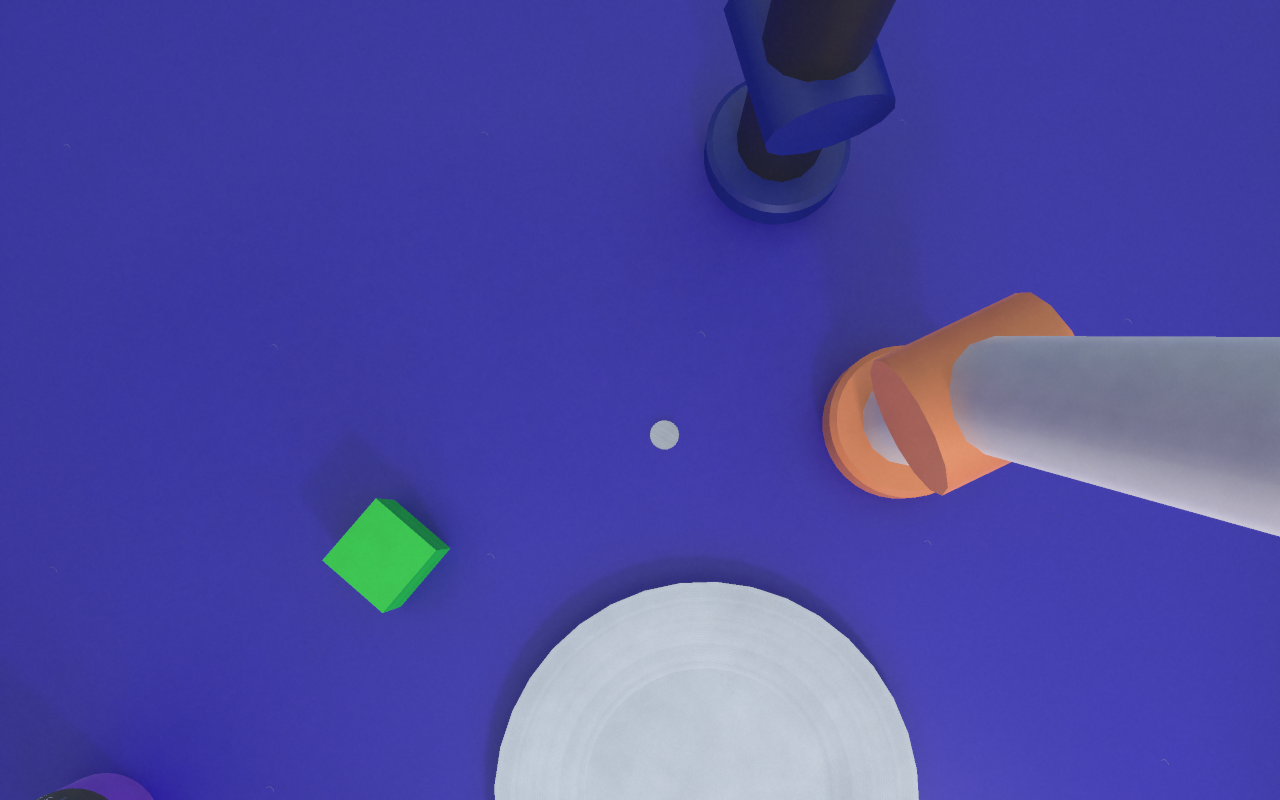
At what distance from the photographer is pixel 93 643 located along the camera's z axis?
2.298ft

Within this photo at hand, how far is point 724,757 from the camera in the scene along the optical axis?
2.256ft

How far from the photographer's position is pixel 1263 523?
29.7 centimetres

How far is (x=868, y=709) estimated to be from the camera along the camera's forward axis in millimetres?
680

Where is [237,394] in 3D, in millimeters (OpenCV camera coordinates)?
(-272, -4, 719)

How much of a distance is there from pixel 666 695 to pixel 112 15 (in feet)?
1.995

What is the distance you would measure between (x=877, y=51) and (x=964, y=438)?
211 millimetres

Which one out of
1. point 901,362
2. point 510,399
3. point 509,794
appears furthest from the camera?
point 510,399

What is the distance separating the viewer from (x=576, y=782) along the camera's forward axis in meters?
0.684

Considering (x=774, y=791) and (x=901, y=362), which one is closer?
(x=901, y=362)

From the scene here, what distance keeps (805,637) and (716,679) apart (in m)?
0.064

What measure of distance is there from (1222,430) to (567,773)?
1.633 ft

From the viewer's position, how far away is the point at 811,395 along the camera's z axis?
718mm

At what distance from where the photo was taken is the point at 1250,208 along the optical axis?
2.402ft

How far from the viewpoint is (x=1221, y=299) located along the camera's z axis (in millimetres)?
725

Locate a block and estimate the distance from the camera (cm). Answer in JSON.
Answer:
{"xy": [386, 554], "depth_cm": 65.7}

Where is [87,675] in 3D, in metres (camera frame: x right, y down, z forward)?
(-0.363, 0.181, 0.698)

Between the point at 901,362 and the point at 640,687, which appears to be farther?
the point at 640,687
